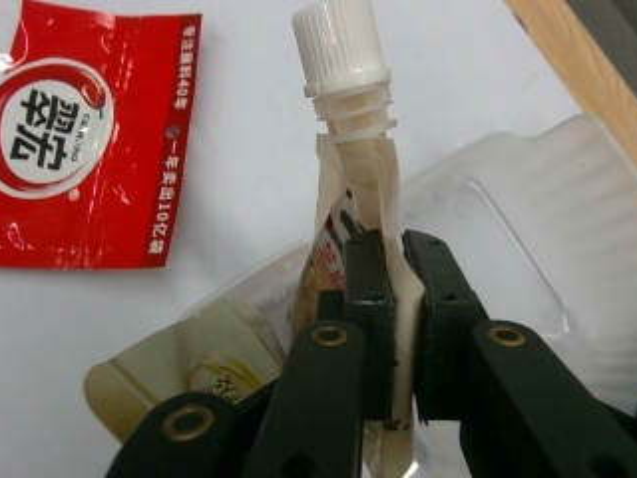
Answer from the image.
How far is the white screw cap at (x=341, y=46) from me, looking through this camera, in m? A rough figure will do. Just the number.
0.09
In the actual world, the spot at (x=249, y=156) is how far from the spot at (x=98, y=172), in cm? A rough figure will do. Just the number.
8
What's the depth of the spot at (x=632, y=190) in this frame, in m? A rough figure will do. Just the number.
0.21
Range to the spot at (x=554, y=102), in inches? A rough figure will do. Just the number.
12
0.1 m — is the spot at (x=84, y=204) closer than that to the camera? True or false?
false
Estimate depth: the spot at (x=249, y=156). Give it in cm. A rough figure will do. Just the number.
26
